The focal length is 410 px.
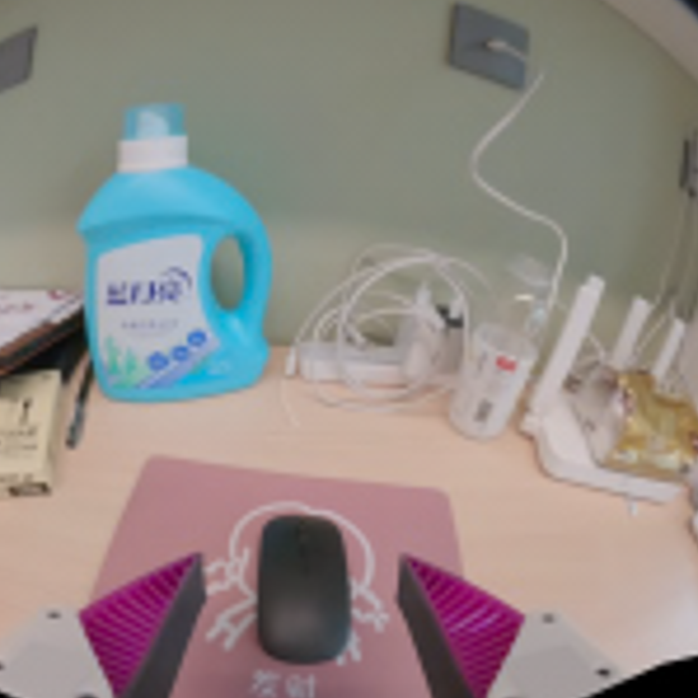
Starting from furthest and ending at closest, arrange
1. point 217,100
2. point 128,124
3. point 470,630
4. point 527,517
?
point 217,100
point 527,517
point 128,124
point 470,630

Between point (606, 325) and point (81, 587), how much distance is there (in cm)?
66.1

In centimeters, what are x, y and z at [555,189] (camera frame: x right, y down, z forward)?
(24.5, -19.5, 41.1)

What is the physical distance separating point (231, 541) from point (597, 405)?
38.0 centimetres

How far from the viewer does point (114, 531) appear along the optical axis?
241 millimetres

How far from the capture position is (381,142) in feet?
1.268

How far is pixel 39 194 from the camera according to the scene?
365mm

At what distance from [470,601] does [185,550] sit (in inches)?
8.44

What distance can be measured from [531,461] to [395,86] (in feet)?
1.343

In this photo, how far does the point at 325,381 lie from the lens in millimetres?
444

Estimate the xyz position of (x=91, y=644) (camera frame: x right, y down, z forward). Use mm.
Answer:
(-64, 73, 68)

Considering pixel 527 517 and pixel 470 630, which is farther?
pixel 527 517

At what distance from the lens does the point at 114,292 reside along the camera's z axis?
1.007ft

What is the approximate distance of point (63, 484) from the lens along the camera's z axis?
0.264m

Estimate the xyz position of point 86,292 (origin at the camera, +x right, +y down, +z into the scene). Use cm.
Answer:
(-22.9, -5.9, 30.9)

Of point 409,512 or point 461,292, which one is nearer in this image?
point 409,512

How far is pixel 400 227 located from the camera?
1.423ft

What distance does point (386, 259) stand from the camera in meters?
0.451

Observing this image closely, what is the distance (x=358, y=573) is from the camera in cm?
25.5

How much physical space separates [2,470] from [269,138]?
39.4 cm

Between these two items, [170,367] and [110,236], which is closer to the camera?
[110,236]

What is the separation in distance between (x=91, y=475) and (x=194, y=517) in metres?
0.102

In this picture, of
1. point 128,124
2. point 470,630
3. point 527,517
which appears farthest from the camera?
point 527,517
